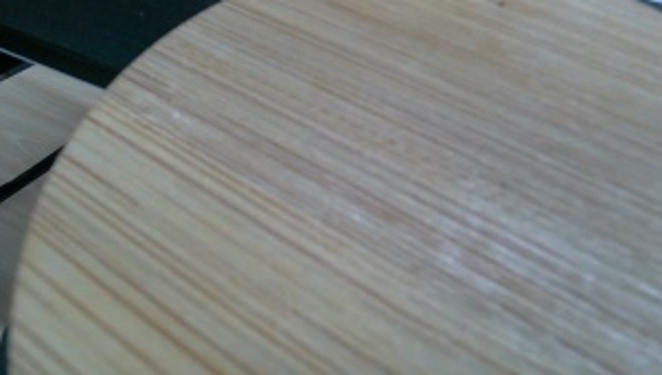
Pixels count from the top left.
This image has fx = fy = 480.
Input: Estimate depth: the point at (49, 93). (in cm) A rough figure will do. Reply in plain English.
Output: As far as I can tell, the point at (49, 93) is 55 cm from the camera.
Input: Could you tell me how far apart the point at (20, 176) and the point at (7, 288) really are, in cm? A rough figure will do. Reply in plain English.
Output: Measured point to point, the point at (20, 176) and the point at (7, 288) are 13 cm apart.
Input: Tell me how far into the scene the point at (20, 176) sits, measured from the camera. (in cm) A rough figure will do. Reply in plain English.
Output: The camera depth at the point at (20, 176) is 44 cm.
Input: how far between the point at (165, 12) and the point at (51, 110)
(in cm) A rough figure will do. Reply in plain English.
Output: The distance from the point at (165, 12) to the point at (51, 110) is 38 cm.
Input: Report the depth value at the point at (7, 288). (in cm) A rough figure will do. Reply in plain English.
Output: From where the picture was taken, the point at (7, 288) is about 36 cm away.
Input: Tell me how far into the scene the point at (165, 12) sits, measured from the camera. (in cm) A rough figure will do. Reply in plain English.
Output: The camera depth at the point at (165, 12) is 22 cm.
